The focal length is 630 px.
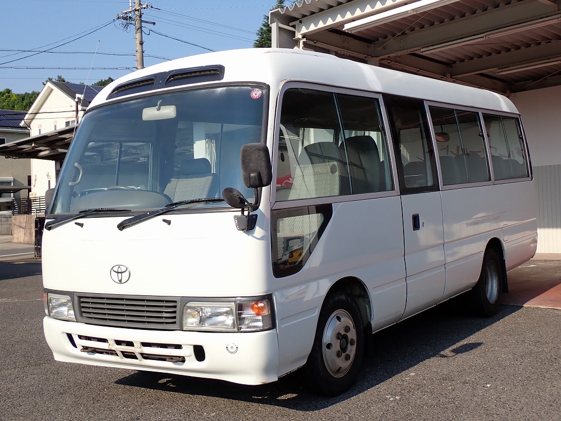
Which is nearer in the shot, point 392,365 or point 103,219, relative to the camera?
point 103,219

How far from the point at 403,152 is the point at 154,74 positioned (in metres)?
2.45

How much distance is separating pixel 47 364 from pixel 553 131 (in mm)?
12426

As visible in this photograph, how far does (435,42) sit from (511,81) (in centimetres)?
497

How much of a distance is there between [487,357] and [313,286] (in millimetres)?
2267

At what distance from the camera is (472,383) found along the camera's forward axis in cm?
516

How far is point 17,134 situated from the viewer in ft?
155

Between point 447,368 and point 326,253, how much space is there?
1794 millimetres

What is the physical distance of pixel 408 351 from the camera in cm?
635

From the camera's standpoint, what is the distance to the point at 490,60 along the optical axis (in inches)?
540

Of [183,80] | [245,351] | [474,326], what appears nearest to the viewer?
[245,351]

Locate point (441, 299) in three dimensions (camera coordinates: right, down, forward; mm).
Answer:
(1691, 935, 6640)

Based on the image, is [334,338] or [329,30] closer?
[334,338]

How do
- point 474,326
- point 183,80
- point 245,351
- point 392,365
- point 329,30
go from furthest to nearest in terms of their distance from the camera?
1. point 329,30
2. point 474,326
3. point 392,365
4. point 183,80
5. point 245,351

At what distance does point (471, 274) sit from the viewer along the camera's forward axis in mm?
7241

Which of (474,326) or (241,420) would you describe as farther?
(474,326)

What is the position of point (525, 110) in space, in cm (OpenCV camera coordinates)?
(594, -244, 1532)

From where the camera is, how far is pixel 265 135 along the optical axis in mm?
4414

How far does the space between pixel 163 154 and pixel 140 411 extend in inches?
76.5

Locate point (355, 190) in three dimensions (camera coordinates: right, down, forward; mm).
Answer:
(627, -169, 5265)

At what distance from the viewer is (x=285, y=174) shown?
15.1 feet

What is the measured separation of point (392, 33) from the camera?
39.3ft

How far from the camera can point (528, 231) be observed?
891 centimetres
